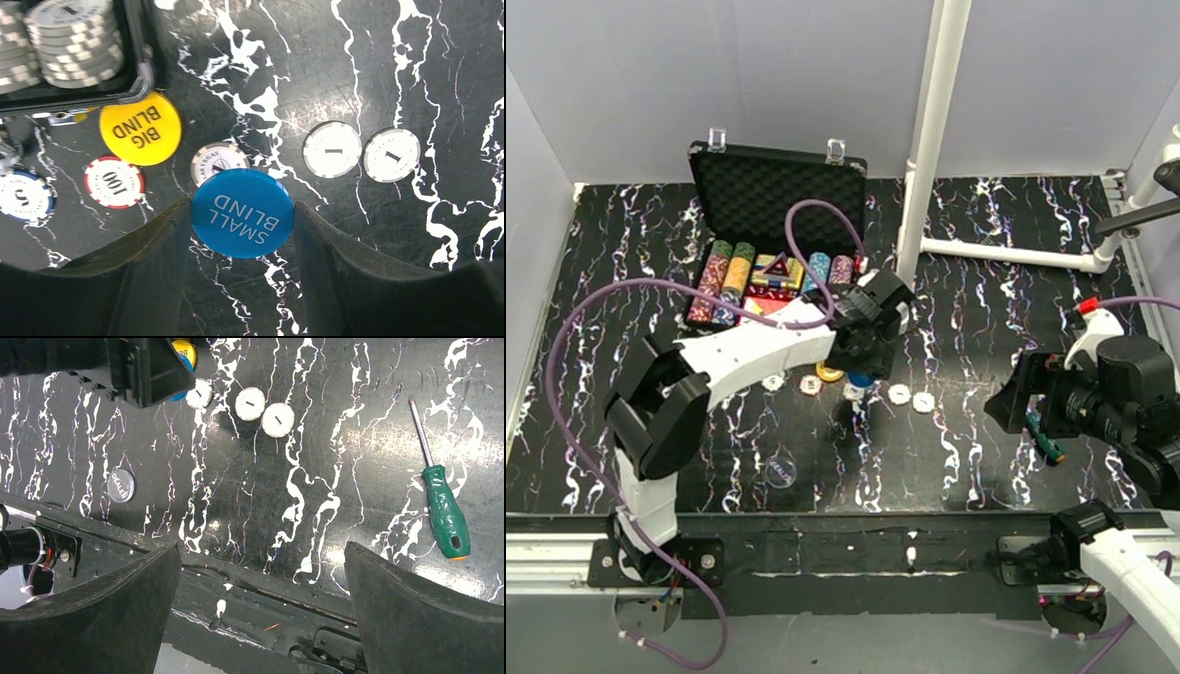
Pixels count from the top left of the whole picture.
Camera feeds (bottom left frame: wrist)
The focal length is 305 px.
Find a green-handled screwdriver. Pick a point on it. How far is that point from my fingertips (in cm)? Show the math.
Where the fingertips would meet: at (261, 548), depth ~ 14.9 cm
Green-handled screwdriver: at (444, 506), depth ~ 27.2 cm
Forward = object depth - fingertip depth = 27.2 - 14.9 = 12.3 cm
Right of the fingertips ~ 16.3 cm
Down from the fingertips ~ -2.2 cm
Distance = sqrt(forward**2 + right**2 + down**2) = sqrt(12.3**2 + 16.3**2 + (-2.2)**2) = 20.5 cm
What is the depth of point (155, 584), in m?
0.11
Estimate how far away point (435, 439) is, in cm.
29.2
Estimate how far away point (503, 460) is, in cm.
27.1
